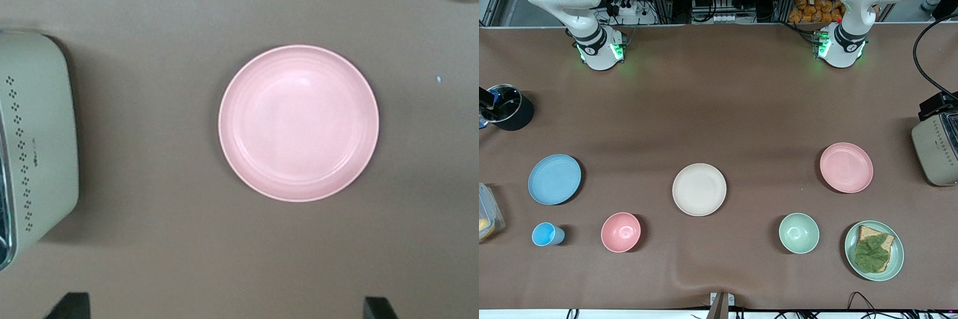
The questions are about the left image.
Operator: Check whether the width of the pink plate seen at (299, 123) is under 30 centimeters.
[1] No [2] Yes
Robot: [2] Yes
